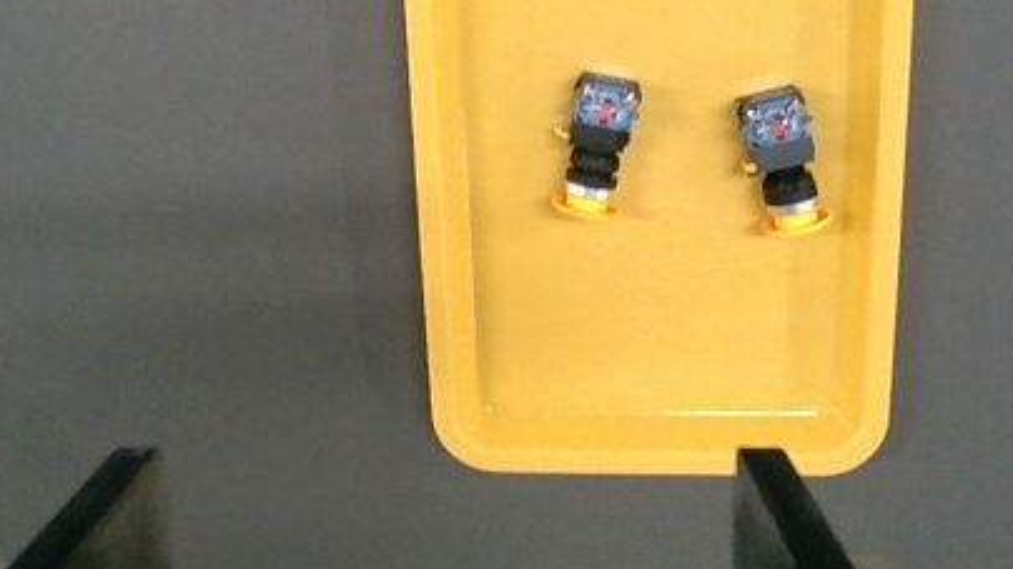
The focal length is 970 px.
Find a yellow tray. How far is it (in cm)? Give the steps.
Position in the image: (665, 337)
Edge pixels: (419, 190), (901, 180)
Span in pixels = √((901 − 419)² + (190 − 180)²) = 482 px
Physical span ≈ 26.3 cm
Distance = focal length × physical span / span in pixels = 970 × 26.3 / 482 = 52.9 cm
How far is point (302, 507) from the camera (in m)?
0.64
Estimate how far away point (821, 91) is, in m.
0.54
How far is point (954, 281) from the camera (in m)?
0.56
